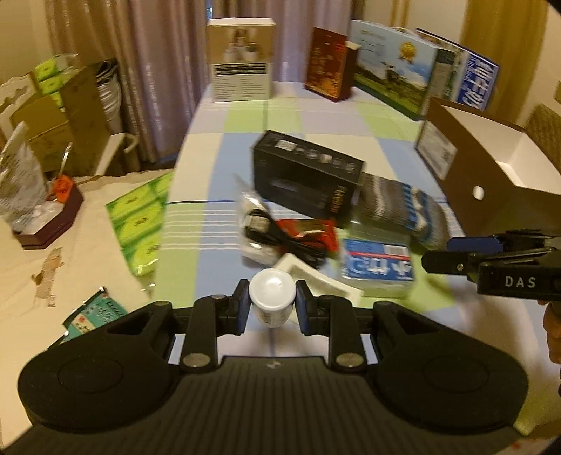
How far is the point at (251, 380) from me, looking through this camera? No need to be exact. 5 cm or so.
At what distance from the camera does the point at (60, 250) appear? No need to be exact. It's 58 cm away.
Distance of the point at (232, 27) from the lens? No need to be exact. Around 41 cm.
How far does the camera sit from the point at (254, 341)? No need to be exact. Its depth is about 22 cm.
how far away is the point at (232, 27) from the point at (130, 205)
No need to be exact. My estimate is 46 cm.
What's the camera's distance to the point at (79, 204)? No need to be exact. The camera is 69 cm from the point at (79, 204).
Say the depth of the point at (335, 356). No need to be exact. It's 6 cm away.
